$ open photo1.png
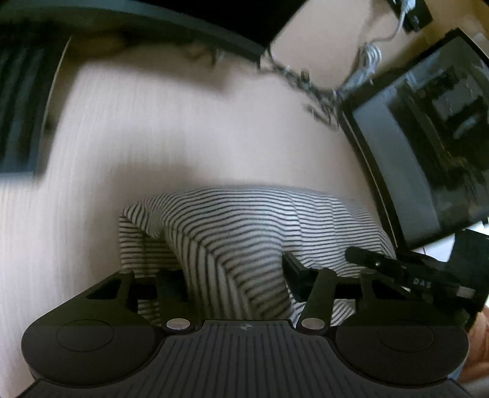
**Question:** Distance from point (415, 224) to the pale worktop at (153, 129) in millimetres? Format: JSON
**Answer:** {"answer_mm": 466}

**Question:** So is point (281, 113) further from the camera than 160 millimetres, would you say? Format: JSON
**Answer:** {"answer": true}

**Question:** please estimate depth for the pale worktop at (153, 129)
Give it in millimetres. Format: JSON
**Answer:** {"answer_mm": 207}

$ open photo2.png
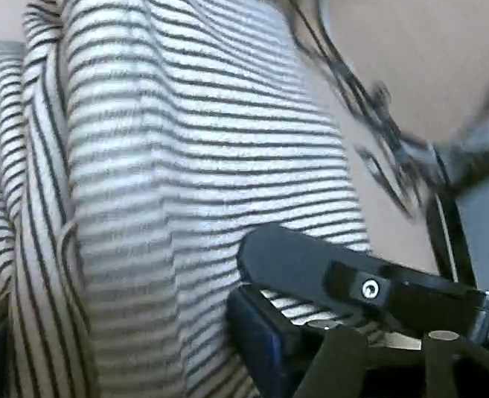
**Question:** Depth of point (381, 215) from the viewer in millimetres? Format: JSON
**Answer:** {"answer_mm": 505}

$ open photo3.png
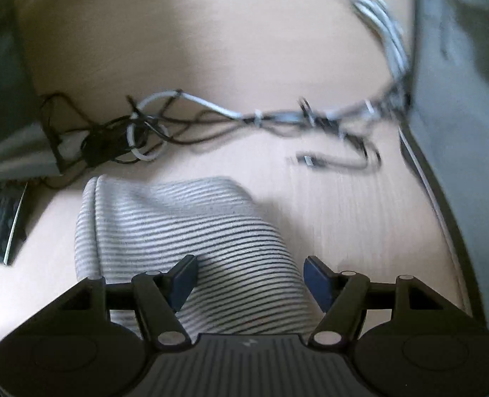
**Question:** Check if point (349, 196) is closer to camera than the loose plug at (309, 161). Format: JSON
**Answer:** {"answer": true}

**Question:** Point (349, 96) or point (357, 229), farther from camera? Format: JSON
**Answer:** {"answer": "point (349, 96)"}

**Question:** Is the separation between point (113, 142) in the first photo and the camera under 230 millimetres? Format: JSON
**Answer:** {"answer": true}

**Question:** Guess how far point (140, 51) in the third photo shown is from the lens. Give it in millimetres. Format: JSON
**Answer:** {"answer_mm": 348}

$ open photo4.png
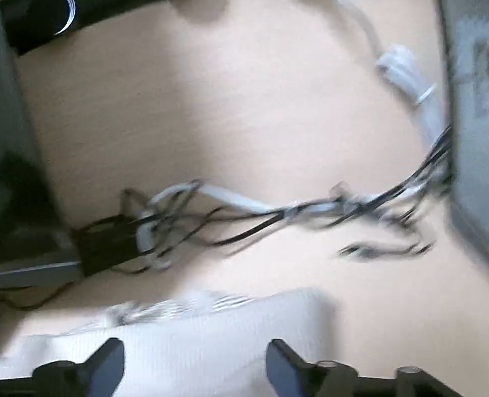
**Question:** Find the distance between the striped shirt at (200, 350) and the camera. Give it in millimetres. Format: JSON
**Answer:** {"answer_mm": 290}

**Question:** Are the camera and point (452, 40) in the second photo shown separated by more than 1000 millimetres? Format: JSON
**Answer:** {"answer": false}

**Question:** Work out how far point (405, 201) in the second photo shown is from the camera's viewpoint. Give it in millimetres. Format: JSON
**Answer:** {"answer_mm": 576}

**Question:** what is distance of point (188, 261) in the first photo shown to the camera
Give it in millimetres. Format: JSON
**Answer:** {"answer_mm": 108}

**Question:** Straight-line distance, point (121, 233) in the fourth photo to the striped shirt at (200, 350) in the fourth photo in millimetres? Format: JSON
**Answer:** {"answer_mm": 207}

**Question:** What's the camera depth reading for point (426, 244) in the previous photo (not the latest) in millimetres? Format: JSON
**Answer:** {"answer_mm": 234}

